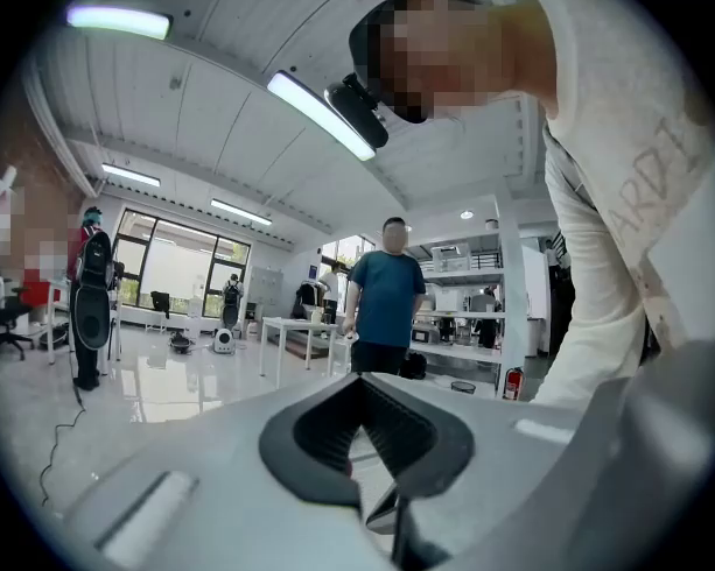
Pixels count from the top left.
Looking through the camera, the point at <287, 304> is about 505.1 cm away.
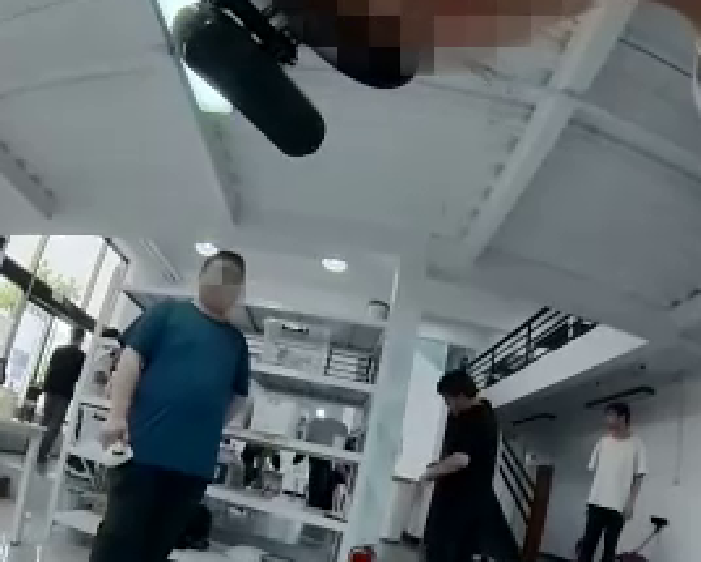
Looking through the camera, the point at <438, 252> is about 337.0 cm away.
